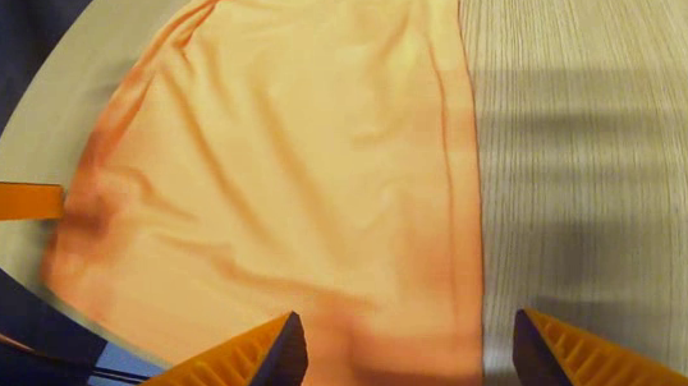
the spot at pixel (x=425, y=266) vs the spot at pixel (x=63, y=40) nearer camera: The spot at pixel (x=425, y=266).
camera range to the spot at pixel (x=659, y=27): 20.0 cm.
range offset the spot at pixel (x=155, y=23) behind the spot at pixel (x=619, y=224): 23.3 cm.
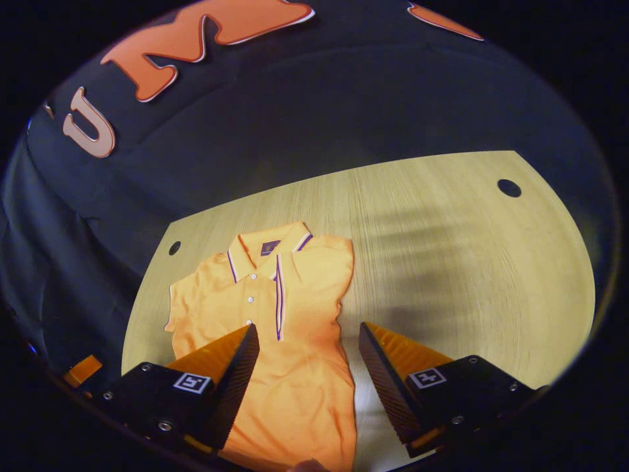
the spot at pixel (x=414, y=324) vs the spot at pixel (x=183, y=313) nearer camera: The spot at pixel (x=414, y=324).
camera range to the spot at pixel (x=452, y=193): 31.3 cm.
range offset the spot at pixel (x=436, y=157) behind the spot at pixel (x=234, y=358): 28.9 cm.
